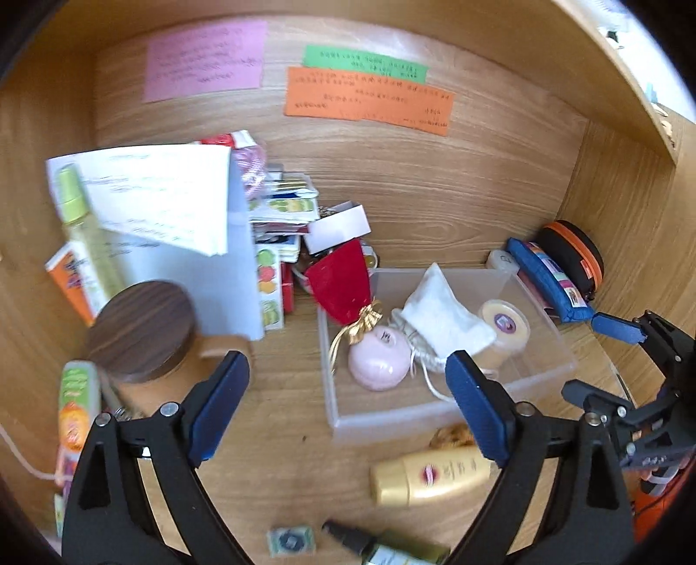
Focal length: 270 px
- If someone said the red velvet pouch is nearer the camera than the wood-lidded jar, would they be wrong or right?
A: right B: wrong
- B
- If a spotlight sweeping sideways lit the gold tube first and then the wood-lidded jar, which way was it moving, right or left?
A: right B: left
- B
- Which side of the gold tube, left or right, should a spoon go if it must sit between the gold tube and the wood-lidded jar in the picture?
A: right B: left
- B
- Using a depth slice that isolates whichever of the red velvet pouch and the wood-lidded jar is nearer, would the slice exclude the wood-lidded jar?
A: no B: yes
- A
